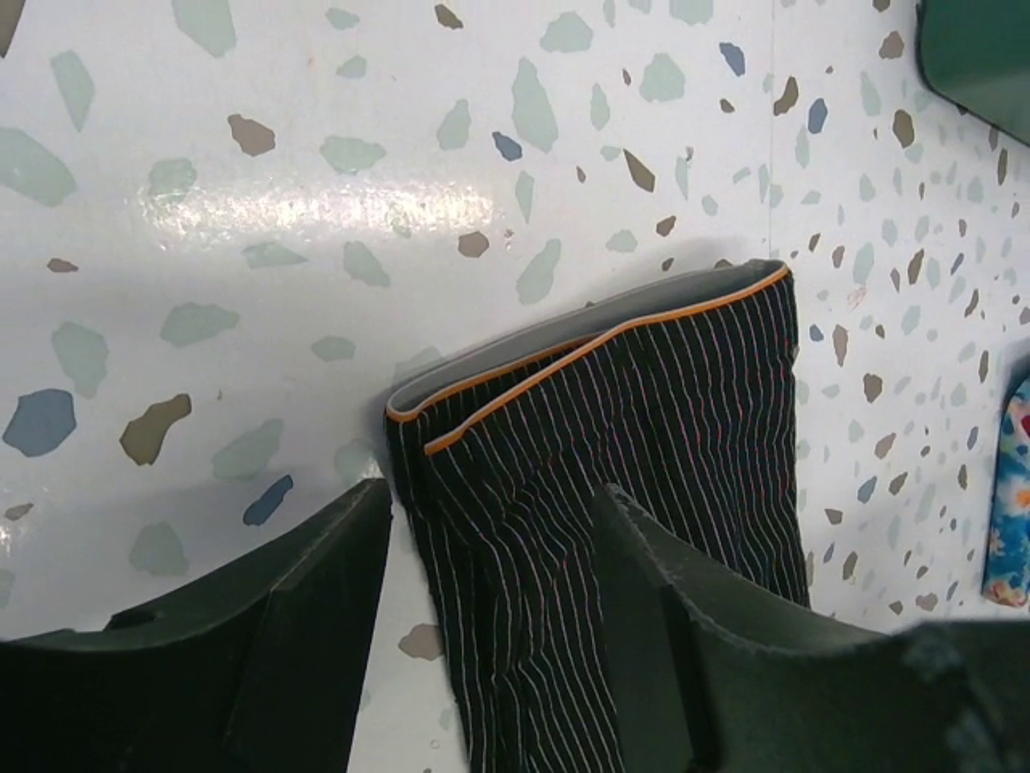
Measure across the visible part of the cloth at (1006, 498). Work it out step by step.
True size ~ 13.7 cm
Endpoints: (1006, 408), (1006, 604)
Size in pixels = 604 - 408 = 196 px
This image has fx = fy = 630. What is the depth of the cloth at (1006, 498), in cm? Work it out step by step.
Distance = focal length * true size / size in pixels = 630 * 13.7 / 196 = 44.0 cm
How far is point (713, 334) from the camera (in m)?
0.207
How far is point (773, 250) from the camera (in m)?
0.265
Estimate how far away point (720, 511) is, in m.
0.237
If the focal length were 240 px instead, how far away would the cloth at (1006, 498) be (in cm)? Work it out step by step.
Distance = focal length * true size / size in pixels = 240 * 13.7 / 196 = 16.8 cm
